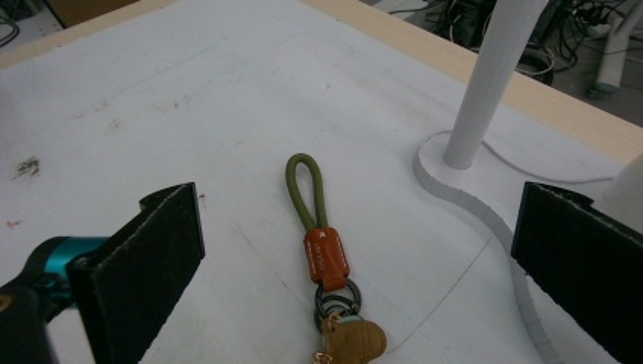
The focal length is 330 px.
### What's the depth to the surface at (152, 111) (mm)?
306mm

### How far away does the surface at (499, 285) sit from the point where this was shot (mm)?
198mm

### From where this photo was taken, how far away is the surface at (533, 65) (mm)?
1314mm

### Of the surface at (431, 137) and the surface at (103, 46), which one is farther from the camera?
The surface at (103, 46)

